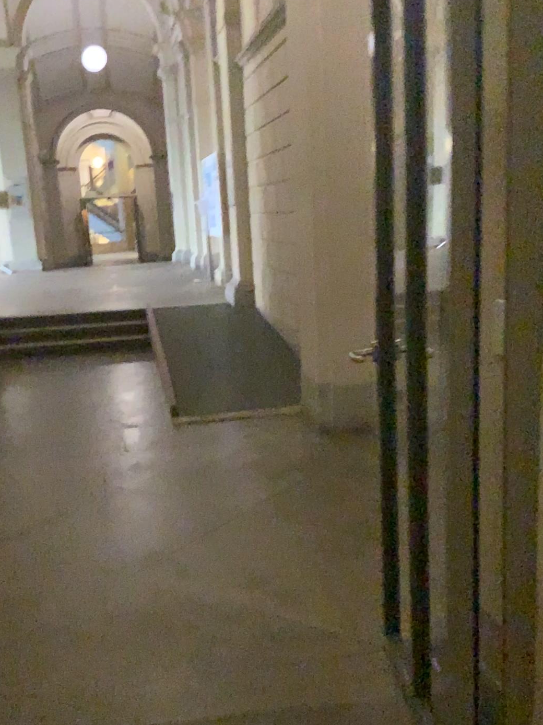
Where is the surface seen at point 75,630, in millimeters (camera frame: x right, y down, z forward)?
(-717, 980, 2998)

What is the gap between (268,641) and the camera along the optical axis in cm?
287

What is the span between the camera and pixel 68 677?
268cm

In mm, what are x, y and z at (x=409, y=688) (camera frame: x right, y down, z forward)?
(418, 992, 2509)

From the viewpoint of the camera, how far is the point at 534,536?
6.01 feet

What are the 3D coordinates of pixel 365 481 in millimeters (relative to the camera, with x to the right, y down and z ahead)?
(514, 647, 4540)

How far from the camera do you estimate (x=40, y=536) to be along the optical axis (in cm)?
392

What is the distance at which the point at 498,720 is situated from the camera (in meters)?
1.91

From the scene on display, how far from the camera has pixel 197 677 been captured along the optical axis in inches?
105

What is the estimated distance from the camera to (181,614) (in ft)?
10.2

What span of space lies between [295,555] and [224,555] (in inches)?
12.2

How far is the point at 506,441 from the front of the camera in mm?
2240

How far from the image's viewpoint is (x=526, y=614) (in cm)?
207

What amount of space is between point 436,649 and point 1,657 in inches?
58.3
